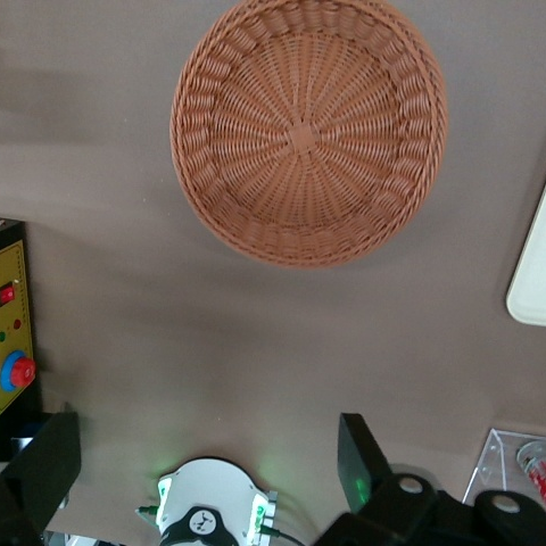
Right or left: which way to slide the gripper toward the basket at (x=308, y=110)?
right

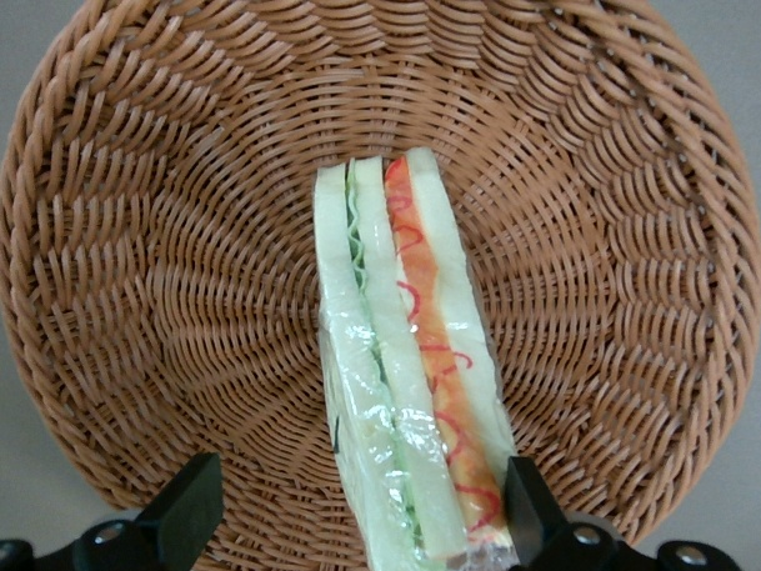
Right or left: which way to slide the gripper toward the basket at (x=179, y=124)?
left

